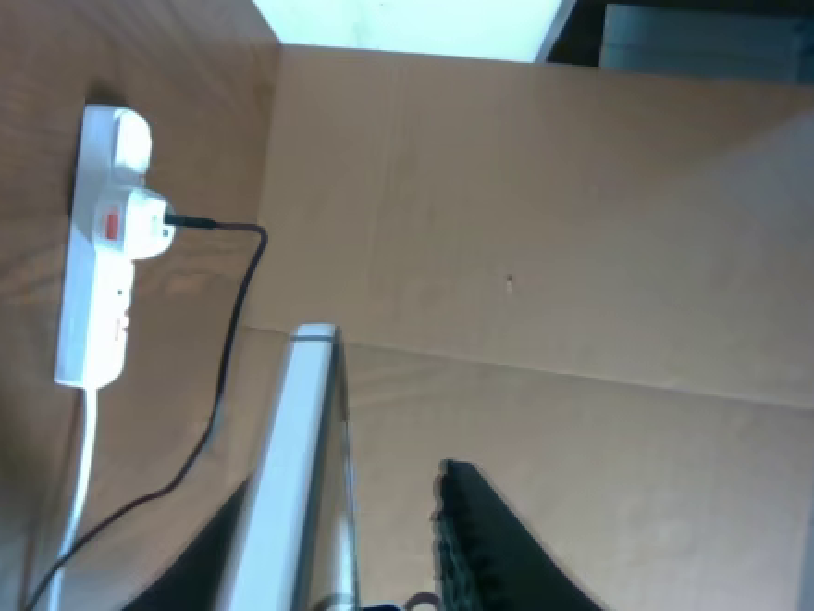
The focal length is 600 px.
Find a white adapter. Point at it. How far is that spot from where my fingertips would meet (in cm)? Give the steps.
Where the fingertips would meet: at (363, 494), depth ≈ 9.5 cm
White adapter: at (119, 234), depth ≈ 40.6 cm
Forward = object depth − fingertip depth = 40.6 − 9.5 = 31.1 cm
Right of the fingertips ≈ -16.9 cm
Down from the fingertips ≈ -6.6 cm
Distance = √(forward² + right² + down²) = √(31.1² + (-16.9)² + (-6.6)²) = 36.0 cm
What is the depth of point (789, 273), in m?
0.743
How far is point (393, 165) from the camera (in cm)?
82.4
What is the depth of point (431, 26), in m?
0.737
